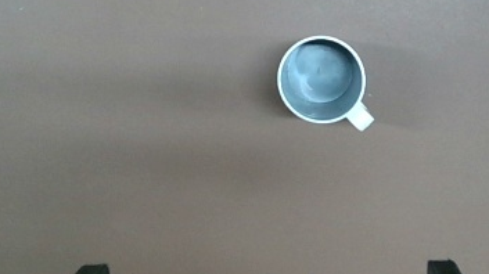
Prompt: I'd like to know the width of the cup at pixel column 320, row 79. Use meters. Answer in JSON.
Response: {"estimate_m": 0.093}

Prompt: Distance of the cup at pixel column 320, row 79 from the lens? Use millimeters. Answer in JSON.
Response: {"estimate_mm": 591}

